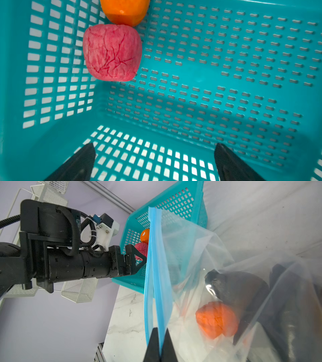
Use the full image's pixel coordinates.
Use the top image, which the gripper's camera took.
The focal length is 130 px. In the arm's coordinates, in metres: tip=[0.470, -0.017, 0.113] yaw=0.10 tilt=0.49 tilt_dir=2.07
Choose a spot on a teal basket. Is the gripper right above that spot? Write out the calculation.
Teal basket: at (10, 67)
Spot straight below the gripper: (166, 116)
Error right in the image ~ -0.124 m
Error up in the image ~ 0.063 m
Image right, in the arm's axes = (cos(yaw), sin(yaw)) = (cos(0.10), sin(0.10)) = (0.995, 0.100)
Image up, in the arm's axes = (-sin(yaw), cos(yaw)) = (-0.100, 0.995)
Move = error right * image right + error up * image up = -0.124 * (0.995, 0.100) + 0.063 * (-0.100, 0.995) = (-0.130, 0.050) m
Goal = tip + move = (0.470, -0.017) + (-0.130, 0.050) = (0.340, 0.033) m
Length of the move = sqrt((-0.130)**2 + 0.050**2) = 0.139 m
Lined up (within 0.02 m)? 0.139 >= 0.02, so no
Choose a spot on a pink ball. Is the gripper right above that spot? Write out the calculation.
Pink ball: at (112, 52)
Spot straight below the gripper: (166, 116)
Error right in the image ~ -0.050 m
Error up in the image ~ 0.078 m
Image right, in the arm's axes = (cos(yaw), sin(yaw)) = (cos(0.10), sin(0.10)) = (0.995, 0.100)
Image up, in the arm's axes = (-sin(yaw), cos(yaw)) = (-0.100, 0.995)
Move = error right * image right + error up * image up = -0.050 * (0.995, 0.100) + 0.078 * (-0.100, 0.995) = (-0.058, 0.073) m
Goal = tip + move = (0.470, -0.017) + (-0.058, 0.073) = (0.412, 0.056) m
Length of the move = sqrt((-0.058)**2 + 0.073**2) = 0.093 m
Lined up (within 0.02 m)? 0.093 >= 0.02, so no
